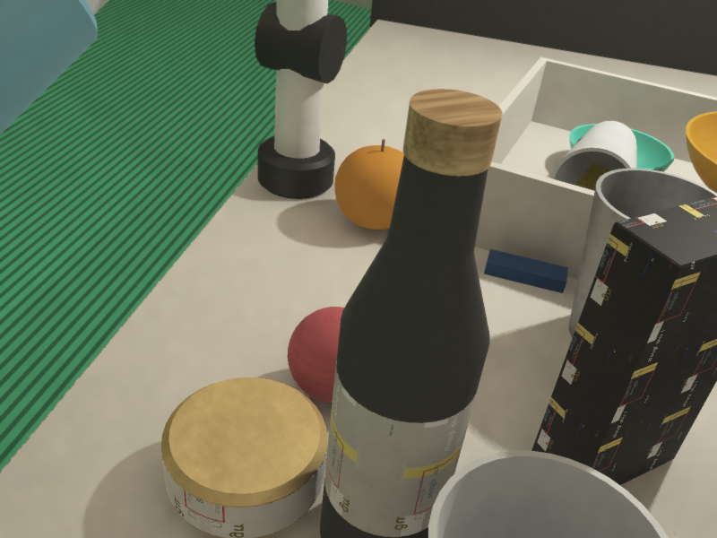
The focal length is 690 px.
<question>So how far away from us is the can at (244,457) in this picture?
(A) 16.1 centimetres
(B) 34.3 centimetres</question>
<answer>(B) 34.3 centimetres</answer>
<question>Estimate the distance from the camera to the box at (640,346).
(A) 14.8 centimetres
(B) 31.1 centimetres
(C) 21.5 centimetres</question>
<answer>(B) 31.1 centimetres</answer>
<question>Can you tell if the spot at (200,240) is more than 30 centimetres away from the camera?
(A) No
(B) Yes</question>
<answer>(B) Yes</answer>
